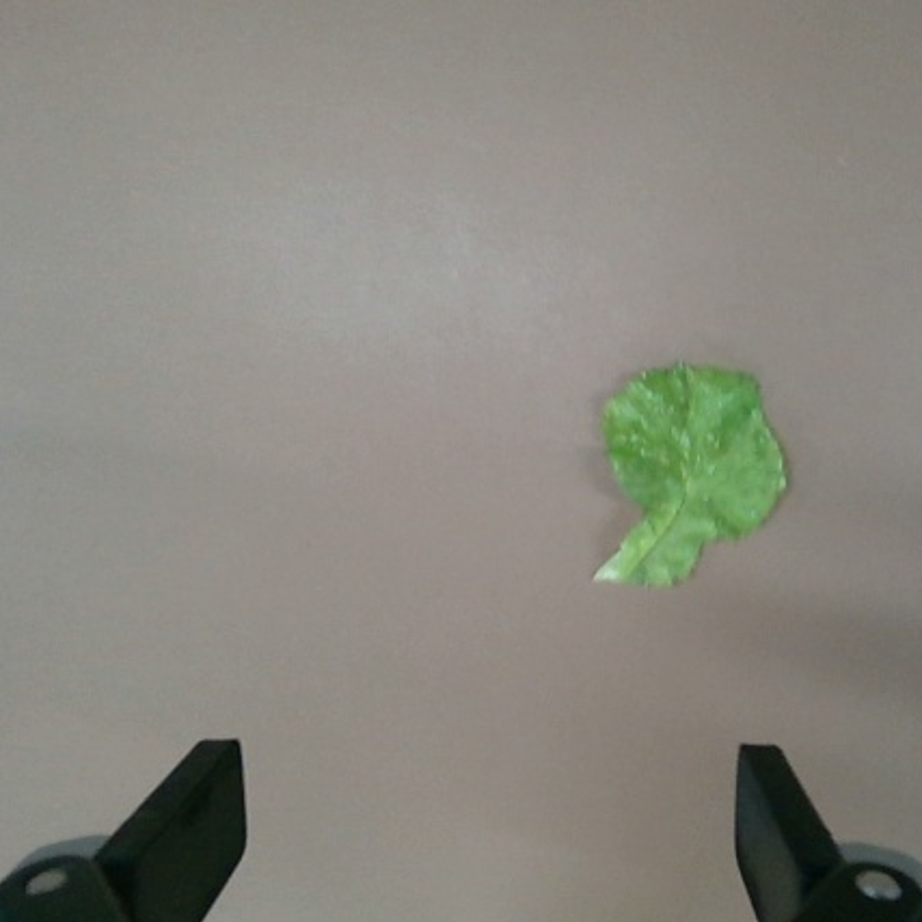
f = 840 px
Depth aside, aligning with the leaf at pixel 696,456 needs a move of 11.4 cm to the right and 3.9 cm up.
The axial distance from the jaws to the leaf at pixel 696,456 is 40.9 cm.
